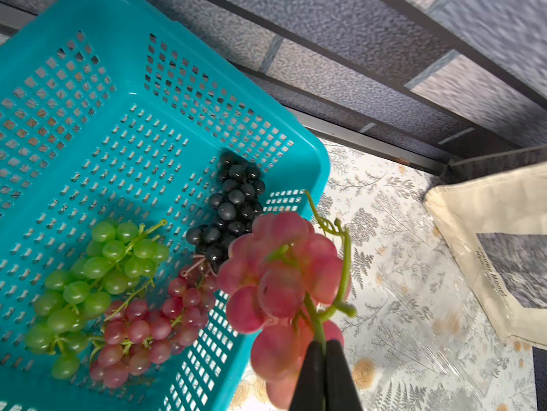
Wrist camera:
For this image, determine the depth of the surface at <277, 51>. about 13.2 in
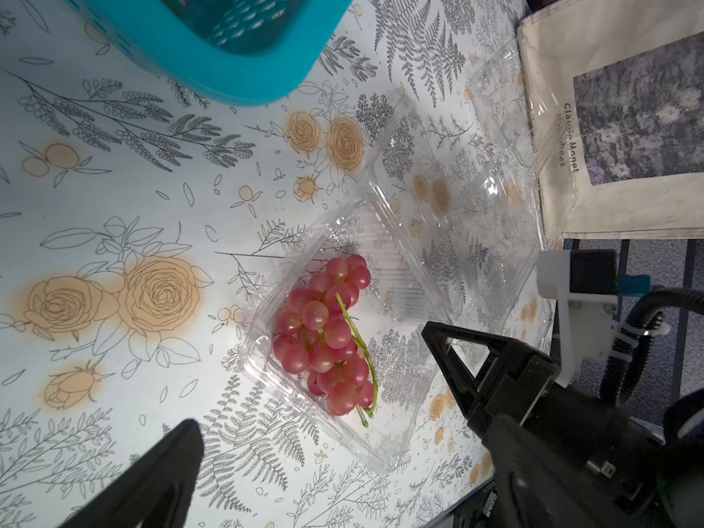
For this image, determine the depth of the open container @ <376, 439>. about 12.0 in
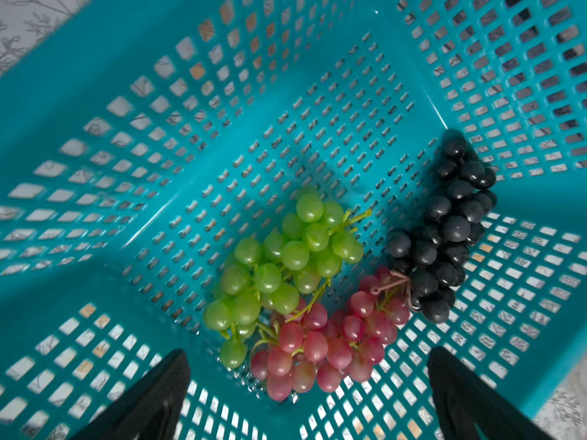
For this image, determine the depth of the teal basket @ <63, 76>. about 3.0 in
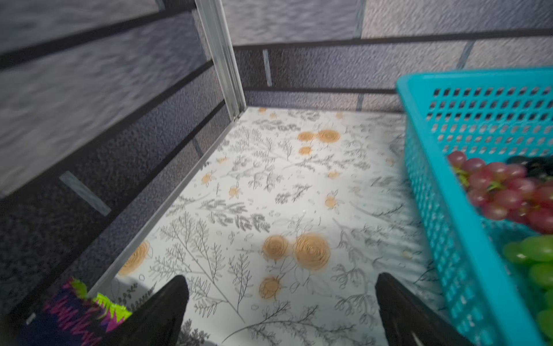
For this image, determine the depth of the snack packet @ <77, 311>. about 6.6 in
